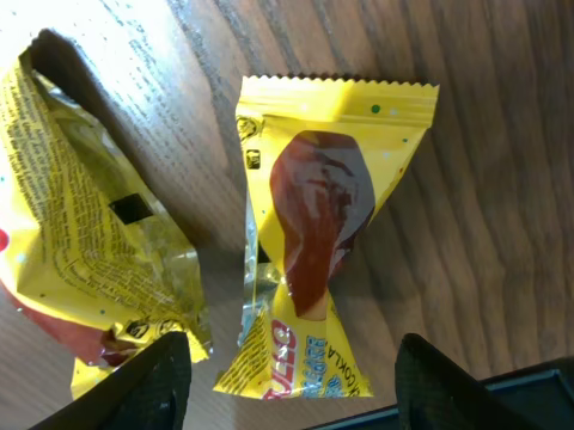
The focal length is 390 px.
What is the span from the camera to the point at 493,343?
176mm

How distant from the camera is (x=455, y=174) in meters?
0.128

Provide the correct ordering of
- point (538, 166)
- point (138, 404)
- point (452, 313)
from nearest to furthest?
point (138, 404)
point (538, 166)
point (452, 313)

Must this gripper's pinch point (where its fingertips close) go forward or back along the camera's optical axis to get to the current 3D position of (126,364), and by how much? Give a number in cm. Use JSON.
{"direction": "back", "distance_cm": 2.1}

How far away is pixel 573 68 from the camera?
0.358 ft

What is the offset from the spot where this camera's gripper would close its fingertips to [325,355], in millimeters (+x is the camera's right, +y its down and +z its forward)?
(12, 8, 21)

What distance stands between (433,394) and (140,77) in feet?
0.356

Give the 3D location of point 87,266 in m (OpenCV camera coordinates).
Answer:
(-0.058, 0.015, 0.112)

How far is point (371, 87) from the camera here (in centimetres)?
11.0

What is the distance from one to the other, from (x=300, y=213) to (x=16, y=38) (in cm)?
9.2

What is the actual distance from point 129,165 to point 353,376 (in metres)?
0.099

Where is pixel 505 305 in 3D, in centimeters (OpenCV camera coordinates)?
(9.2, 3.8, 16.2)

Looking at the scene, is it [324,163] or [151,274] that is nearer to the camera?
[324,163]

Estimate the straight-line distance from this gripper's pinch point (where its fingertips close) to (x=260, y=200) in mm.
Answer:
40

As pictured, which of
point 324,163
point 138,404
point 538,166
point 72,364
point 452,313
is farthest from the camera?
point 72,364

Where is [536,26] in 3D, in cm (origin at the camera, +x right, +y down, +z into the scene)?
(6.7, -5.1, 10.3)

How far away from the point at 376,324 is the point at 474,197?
0.070 metres

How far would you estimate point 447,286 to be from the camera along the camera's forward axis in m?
0.156

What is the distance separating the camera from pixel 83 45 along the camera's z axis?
107mm

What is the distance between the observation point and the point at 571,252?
0.146m

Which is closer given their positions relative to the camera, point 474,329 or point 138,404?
point 138,404

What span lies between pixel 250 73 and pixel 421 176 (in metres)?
0.064

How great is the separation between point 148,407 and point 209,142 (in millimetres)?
78

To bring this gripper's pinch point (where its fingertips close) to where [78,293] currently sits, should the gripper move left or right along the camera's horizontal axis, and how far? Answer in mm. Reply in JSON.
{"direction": "left", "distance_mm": 58}

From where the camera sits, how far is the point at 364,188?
0.325 ft

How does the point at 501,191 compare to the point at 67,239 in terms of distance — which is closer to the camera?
the point at 67,239

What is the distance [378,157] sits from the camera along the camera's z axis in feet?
0.321
